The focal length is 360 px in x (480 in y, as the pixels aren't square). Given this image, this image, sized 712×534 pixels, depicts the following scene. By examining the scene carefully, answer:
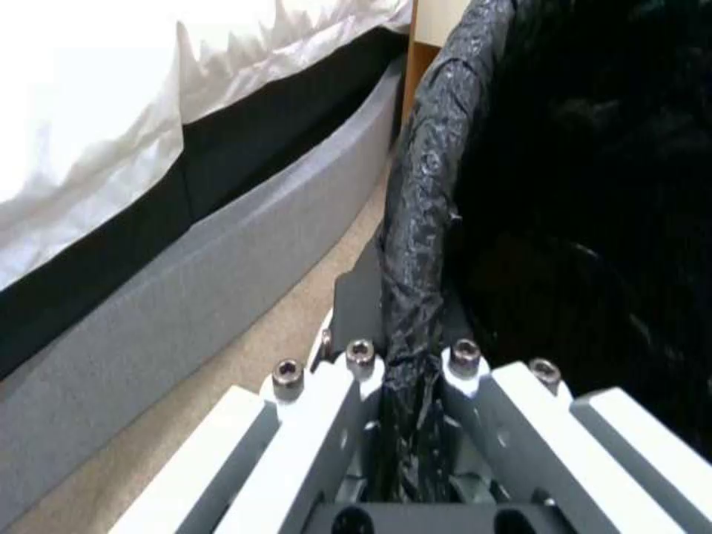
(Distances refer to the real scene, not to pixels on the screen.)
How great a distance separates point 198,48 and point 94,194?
0.161 meters

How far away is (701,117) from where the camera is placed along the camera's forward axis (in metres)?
0.165

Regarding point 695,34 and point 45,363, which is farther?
point 45,363

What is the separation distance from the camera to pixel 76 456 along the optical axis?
0.483 m

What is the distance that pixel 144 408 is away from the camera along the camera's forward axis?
551mm

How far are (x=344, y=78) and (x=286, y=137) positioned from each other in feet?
0.699

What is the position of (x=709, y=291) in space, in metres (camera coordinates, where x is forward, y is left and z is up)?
(0.173, -0.171, -0.009)

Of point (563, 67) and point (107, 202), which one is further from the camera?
point (107, 202)

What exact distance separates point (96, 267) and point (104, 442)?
0.699ft

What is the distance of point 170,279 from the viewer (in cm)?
51.6

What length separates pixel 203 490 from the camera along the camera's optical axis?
0.203 ft

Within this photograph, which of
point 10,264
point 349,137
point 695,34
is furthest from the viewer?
point 349,137

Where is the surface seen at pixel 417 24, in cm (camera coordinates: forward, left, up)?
(93.7, -16.1, 47.1)

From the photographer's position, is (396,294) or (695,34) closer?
(396,294)

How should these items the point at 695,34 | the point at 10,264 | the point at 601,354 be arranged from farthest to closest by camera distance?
the point at 10,264, the point at 601,354, the point at 695,34

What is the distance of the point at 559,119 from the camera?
185 mm

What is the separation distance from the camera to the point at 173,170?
0.504 metres

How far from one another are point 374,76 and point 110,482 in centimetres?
85.2

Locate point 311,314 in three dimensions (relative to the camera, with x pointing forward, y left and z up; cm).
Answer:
(72.4, 8.7, -7.4)

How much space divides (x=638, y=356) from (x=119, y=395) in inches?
23.19

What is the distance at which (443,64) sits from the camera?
12.0 centimetres

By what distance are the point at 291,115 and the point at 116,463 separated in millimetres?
515

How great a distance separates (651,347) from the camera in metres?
0.204
